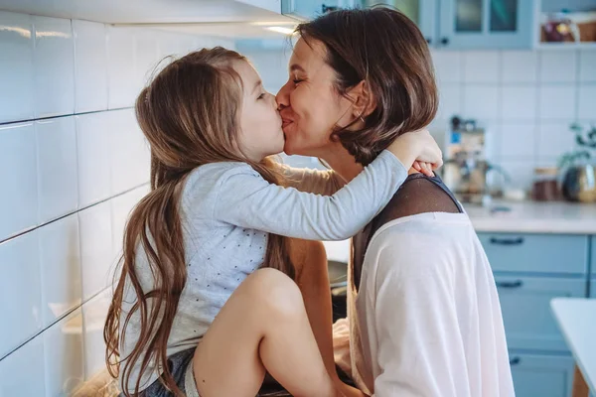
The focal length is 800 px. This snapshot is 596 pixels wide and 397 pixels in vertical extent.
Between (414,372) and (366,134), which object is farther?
(366,134)

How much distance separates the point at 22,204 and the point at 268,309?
1.24ft

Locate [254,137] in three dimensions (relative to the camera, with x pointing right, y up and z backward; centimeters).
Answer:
(-7, 10, -130)

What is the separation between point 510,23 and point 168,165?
225 centimetres

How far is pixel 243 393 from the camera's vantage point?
1.12m

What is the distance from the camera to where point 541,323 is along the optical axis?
307 centimetres

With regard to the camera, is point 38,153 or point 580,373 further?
point 580,373

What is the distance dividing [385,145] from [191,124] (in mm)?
349

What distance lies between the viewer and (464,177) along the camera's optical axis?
338 centimetres

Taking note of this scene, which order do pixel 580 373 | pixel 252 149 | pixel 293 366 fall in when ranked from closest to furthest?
pixel 293 366 → pixel 252 149 → pixel 580 373

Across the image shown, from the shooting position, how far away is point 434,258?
117 centimetres

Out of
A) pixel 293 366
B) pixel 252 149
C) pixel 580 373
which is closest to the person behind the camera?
pixel 293 366

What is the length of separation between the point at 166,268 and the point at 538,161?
2659 millimetres

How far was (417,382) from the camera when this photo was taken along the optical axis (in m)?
1.14

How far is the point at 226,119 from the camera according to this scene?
123cm

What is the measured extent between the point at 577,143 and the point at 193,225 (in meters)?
2.60

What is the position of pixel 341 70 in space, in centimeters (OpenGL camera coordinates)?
(7, 22, -136)

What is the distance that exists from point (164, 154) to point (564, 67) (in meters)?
2.65

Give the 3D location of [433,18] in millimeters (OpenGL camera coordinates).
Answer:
(541, 719, -3180)

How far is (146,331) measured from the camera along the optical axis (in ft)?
3.93

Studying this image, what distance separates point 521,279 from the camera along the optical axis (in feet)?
9.98

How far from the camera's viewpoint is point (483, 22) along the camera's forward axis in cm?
317
